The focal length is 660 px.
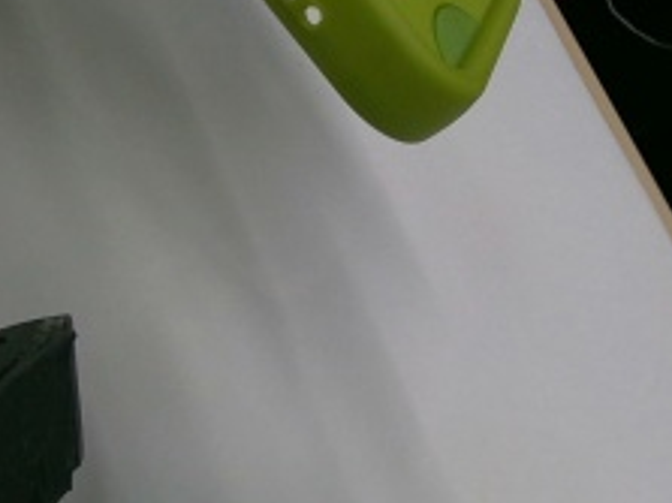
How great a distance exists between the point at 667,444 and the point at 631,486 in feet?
0.142

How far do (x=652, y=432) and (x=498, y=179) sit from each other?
0.124 meters

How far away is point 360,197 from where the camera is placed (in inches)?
8.44

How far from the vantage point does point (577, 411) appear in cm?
24.2

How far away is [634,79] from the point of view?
4.951ft

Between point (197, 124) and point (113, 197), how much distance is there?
0.038 m

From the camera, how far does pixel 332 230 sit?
0.200m

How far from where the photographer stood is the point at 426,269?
221 millimetres

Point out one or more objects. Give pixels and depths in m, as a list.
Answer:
- case (396, 19): 0.093 m

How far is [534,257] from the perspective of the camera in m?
0.272

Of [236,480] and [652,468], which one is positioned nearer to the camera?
[236,480]

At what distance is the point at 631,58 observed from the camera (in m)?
1.504

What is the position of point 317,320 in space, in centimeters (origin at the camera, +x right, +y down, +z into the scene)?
(-0.5, 1.9, 17.9)

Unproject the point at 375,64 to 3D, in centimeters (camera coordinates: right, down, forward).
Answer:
(0.6, -2.7, 9.5)

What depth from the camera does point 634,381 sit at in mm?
280

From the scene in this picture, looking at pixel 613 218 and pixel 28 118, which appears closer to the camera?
pixel 28 118

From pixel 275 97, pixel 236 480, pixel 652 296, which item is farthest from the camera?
pixel 652 296
